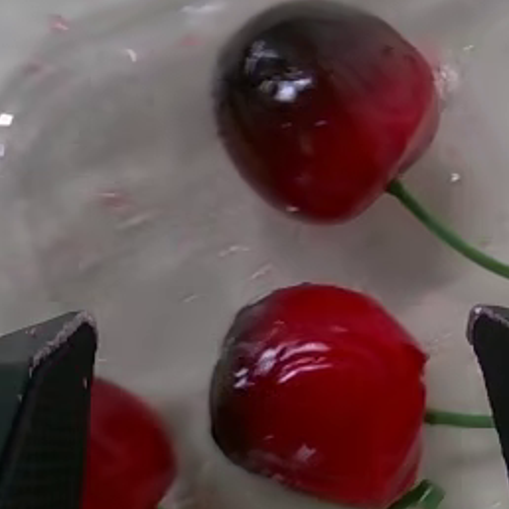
the cherry at [320, 395] real width = 29 mm
the cherry at [320, 395] range from camera = 96 mm
